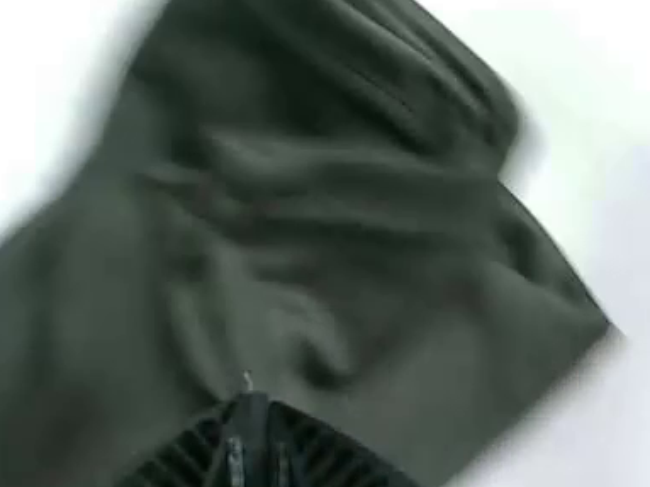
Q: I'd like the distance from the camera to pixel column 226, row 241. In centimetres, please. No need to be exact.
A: about 20 cm
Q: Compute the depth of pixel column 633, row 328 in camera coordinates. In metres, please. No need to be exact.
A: about 0.20 m
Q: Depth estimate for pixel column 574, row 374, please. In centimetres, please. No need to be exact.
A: about 21 cm
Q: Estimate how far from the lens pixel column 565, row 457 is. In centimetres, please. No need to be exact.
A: about 21 cm
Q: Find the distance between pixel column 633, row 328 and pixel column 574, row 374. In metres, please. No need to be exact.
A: about 0.02 m
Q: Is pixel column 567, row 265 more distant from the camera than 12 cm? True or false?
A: true
